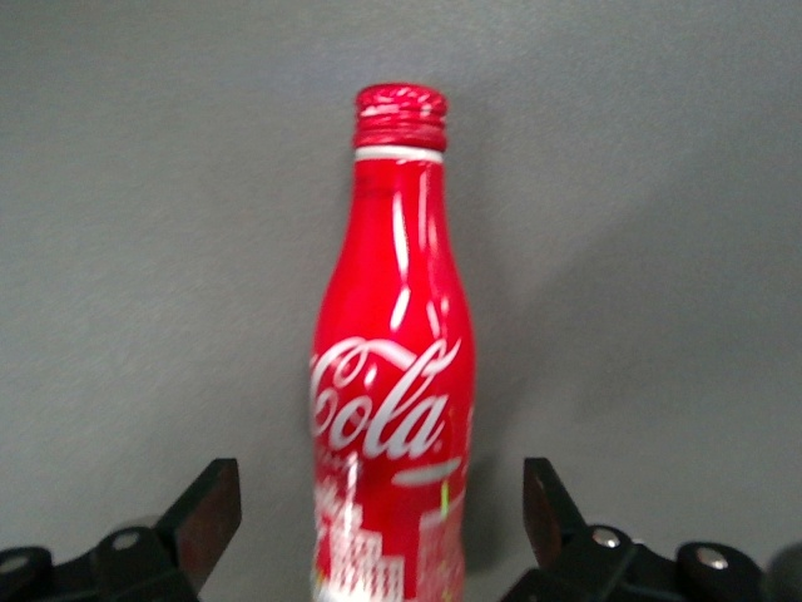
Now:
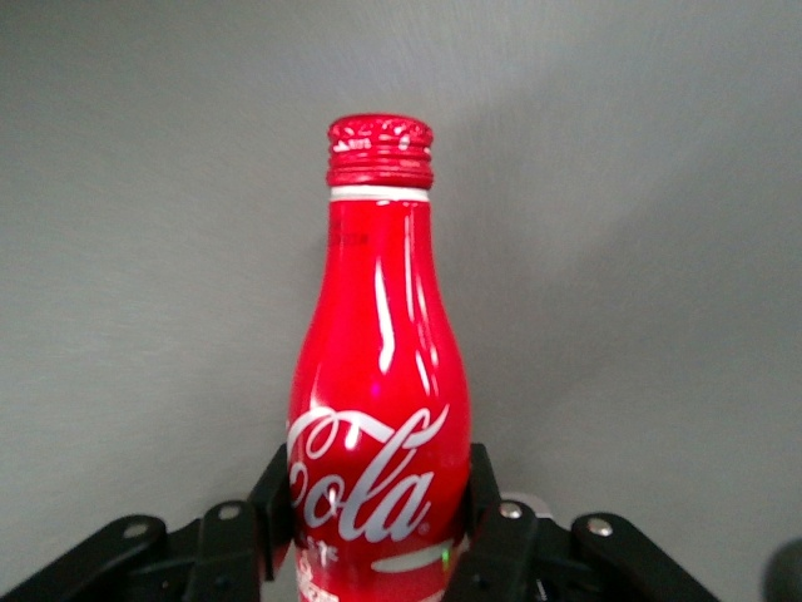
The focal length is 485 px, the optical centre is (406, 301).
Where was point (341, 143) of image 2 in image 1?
moved
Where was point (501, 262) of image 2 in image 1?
[456, 165]
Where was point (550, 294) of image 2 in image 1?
[517, 202]
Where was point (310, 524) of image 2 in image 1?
moved
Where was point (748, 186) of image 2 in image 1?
[758, 61]
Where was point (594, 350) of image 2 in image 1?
[574, 270]
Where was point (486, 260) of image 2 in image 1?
hidden
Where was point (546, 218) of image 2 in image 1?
[509, 110]
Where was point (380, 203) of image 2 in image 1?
moved
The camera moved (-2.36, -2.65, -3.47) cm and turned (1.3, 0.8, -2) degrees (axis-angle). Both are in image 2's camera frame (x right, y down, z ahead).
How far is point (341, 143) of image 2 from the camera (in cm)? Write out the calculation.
Match in image 1: it moved, so can't triangulate
Estimated depth ≈ 11.6 cm
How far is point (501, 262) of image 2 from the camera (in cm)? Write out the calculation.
Match in image 1: (456, 165)
Lens distortion: small
Without the rotation = (456, 165) rotated by (-1.3, -0.8, 2) degrees = (453, 179)
Shift in y = 179 - 262 = -83 px
Pixels from centre = 179 - 301 = -122 px
Depth = (focal length × move down - pixels from centre × move ahead) / shift = (485 × (-2.65) - (-122) × (-3.47)) / (-83) = (-1285.25 - 423.34) / (-83) = -1708.59 / (-83) = 20.6 cm
